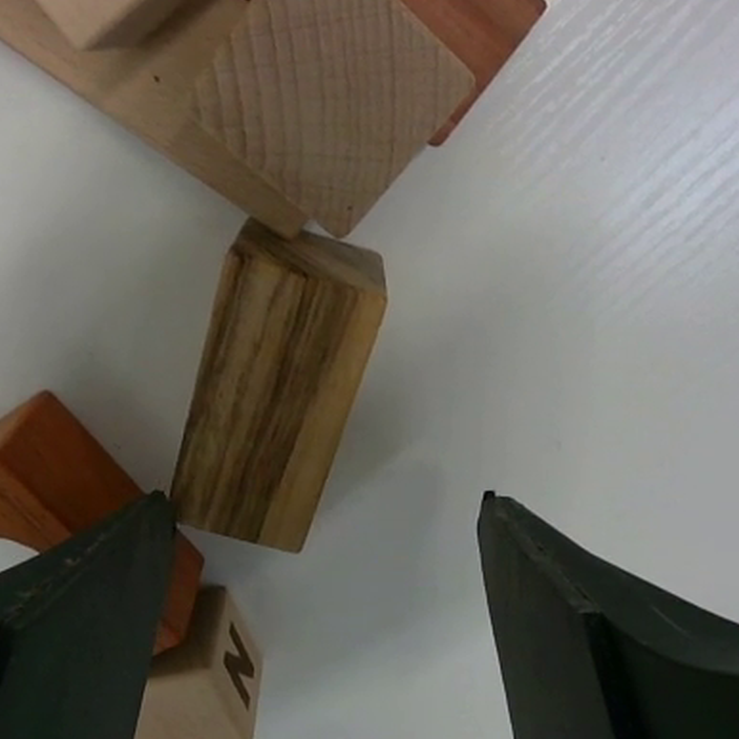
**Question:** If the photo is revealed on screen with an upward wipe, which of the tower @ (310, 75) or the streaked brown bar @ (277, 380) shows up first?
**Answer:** The streaked brown bar.

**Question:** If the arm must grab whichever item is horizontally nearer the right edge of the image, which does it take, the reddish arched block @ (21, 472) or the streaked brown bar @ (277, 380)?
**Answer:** The streaked brown bar.

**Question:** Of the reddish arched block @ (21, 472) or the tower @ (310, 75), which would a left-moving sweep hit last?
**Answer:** The reddish arched block.

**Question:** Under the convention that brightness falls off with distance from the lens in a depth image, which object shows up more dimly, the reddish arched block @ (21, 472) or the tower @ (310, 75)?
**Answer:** The reddish arched block.

